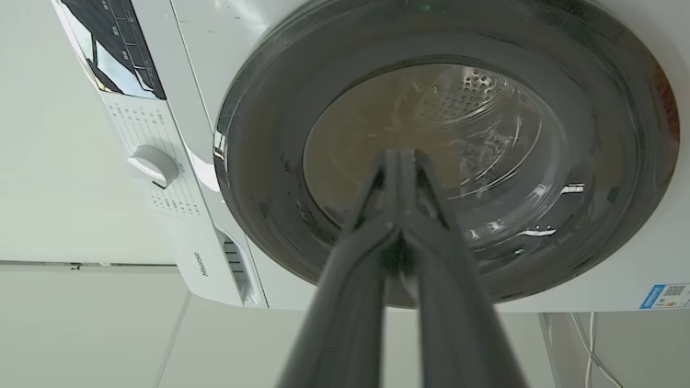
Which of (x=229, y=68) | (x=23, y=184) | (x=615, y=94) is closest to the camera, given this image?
(x=615, y=94)

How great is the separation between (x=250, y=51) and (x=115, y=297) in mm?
1394

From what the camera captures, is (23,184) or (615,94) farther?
(23,184)

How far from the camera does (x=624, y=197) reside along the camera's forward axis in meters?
0.484

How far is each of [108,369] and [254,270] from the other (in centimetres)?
97.9

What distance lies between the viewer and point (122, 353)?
1.441m

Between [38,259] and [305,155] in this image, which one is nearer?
[305,155]

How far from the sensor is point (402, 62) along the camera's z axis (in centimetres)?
40.5

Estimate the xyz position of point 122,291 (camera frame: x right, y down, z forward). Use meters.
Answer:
(-0.715, 0.311, 1.593)

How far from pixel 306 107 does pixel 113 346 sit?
4.291 ft

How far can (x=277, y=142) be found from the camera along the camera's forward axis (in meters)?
0.480

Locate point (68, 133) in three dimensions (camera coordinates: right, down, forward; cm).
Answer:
(-72.0, -16.0, 124.8)

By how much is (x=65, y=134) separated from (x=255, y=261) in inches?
34.10

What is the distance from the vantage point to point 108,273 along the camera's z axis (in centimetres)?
165.3

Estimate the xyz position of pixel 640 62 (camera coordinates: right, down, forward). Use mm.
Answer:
(255, -112, 359)

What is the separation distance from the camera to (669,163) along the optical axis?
0.435m

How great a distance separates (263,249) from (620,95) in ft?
1.444

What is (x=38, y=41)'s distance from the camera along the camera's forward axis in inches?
41.39

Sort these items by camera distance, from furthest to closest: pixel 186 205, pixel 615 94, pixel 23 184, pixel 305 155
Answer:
pixel 23 184
pixel 186 205
pixel 305 155
pixel 615 94

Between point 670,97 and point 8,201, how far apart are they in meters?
1.662

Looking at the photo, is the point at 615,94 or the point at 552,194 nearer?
the point at 615,94

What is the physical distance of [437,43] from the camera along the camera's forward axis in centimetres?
38.0

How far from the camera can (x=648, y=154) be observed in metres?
0.433
